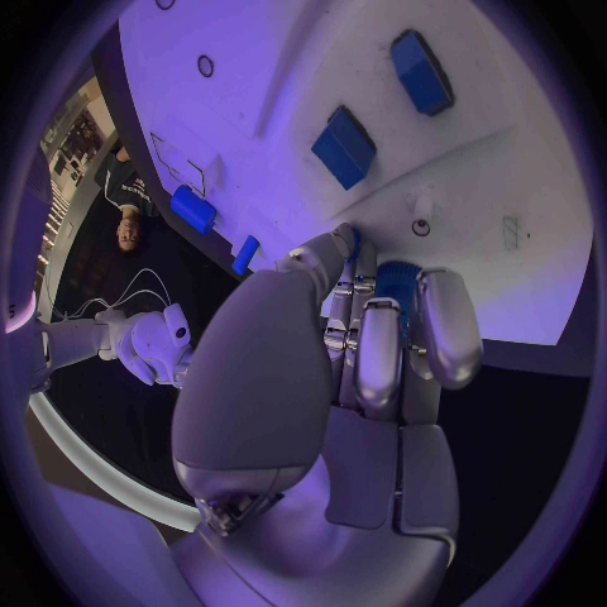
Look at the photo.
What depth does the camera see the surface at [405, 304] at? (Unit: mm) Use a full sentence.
From the viewpoint of this photo, the surface at [405, 304] is 117 millimeters away.
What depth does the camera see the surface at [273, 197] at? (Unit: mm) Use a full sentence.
From the viewpoint of this photo, the surface at [273, 197] is 132 millimeters away.
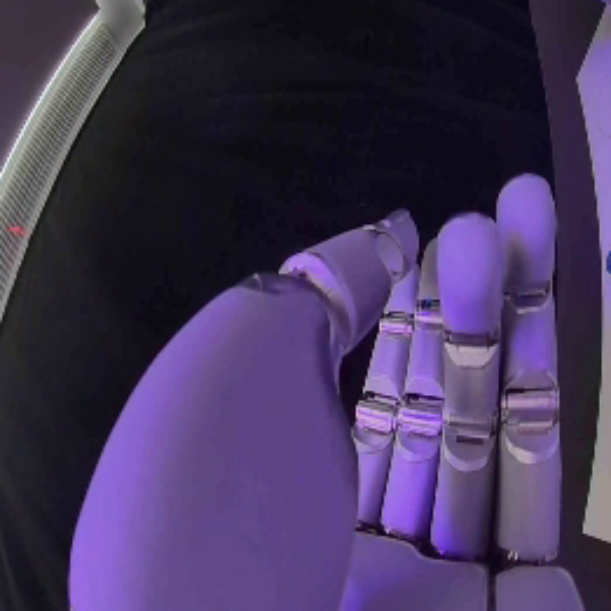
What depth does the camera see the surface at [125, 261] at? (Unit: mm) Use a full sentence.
From the viewpoint of this photo, the surface at [125, 261] is 796 millimeters away.
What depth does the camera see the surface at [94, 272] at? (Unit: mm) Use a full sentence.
From the viewpoint of this photo, the surface at [94, 272] is 816 millimeters away.
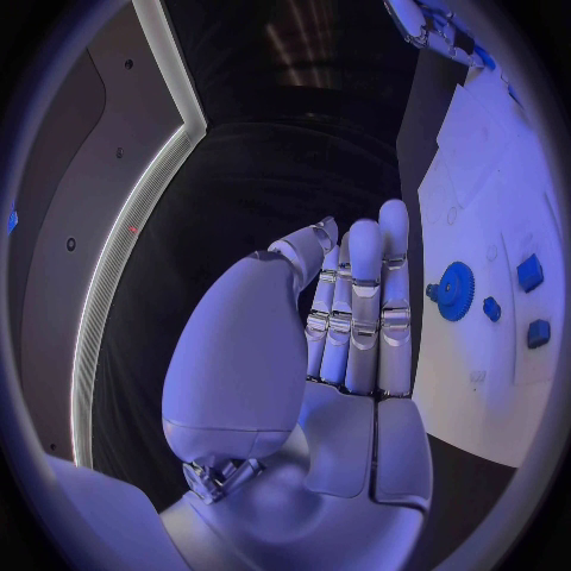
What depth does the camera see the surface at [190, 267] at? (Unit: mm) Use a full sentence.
From the viewpoint of this photo, the surface at [190, 267] is 736 millimeters away.
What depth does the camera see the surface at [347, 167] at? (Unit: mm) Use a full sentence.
From the viewpoint of this photo, the surface at [347, 167] is 771 millimeters away.
